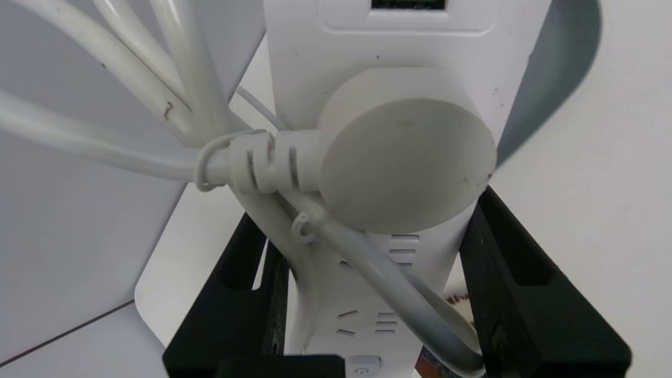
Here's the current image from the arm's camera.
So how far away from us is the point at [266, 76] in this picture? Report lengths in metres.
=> 0.302 metres
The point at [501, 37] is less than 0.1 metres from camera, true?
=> yes
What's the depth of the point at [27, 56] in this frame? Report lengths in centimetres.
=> 18.1 centimetres
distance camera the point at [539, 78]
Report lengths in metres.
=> 0.216 metres
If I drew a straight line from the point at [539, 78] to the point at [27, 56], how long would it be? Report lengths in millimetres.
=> 268 millimetres
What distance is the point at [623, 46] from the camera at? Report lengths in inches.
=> 7.7 inches
